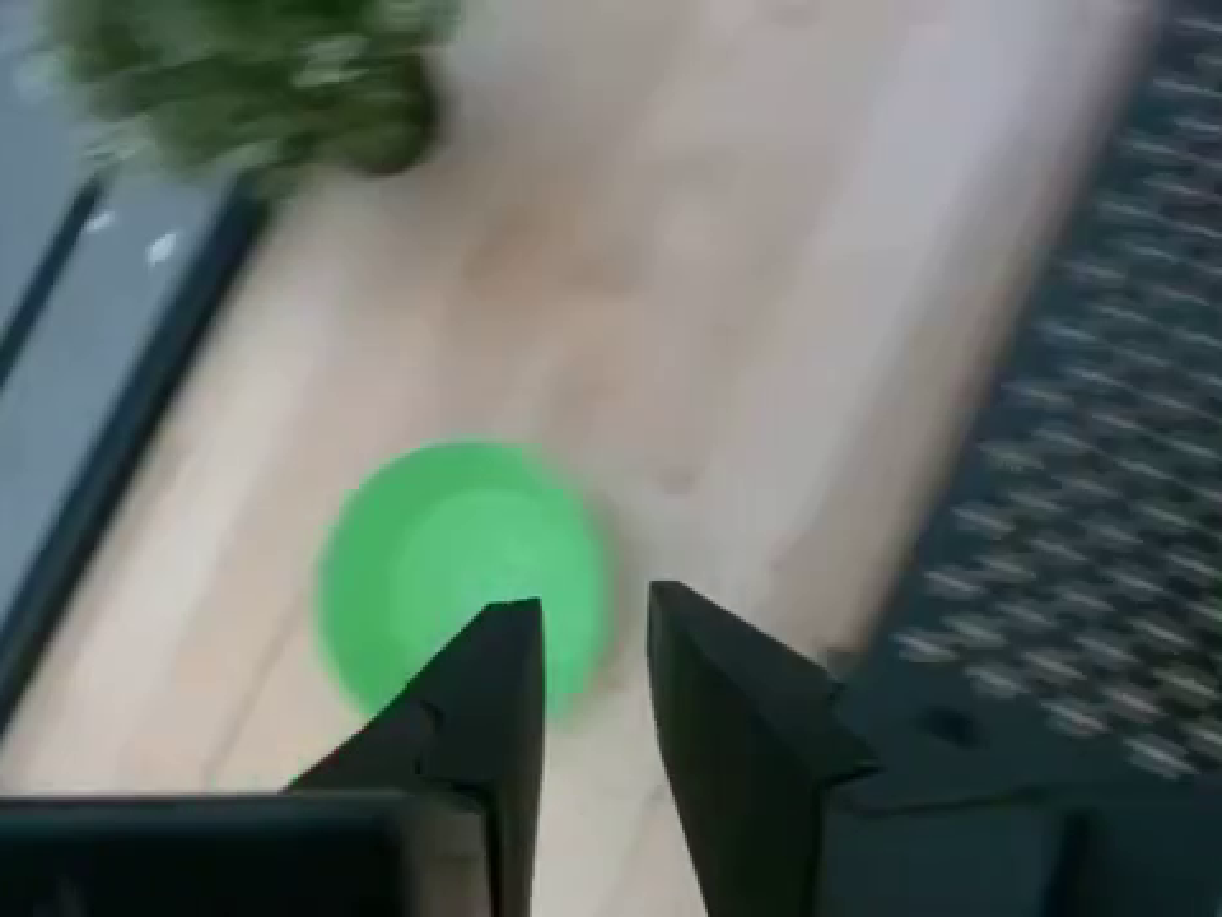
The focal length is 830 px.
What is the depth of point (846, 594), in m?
0.326
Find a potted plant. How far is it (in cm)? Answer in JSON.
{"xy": [273, 87], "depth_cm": 27.1}
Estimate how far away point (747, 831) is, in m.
0.070
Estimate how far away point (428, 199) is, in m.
0.412
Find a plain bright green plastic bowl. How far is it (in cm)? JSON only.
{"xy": [464, 533], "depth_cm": 37.3}
